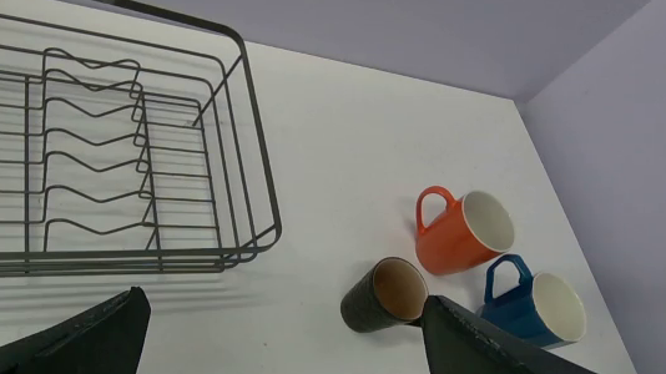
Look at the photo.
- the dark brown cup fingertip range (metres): 0.388
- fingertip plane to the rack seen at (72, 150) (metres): 0.295
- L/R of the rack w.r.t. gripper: left
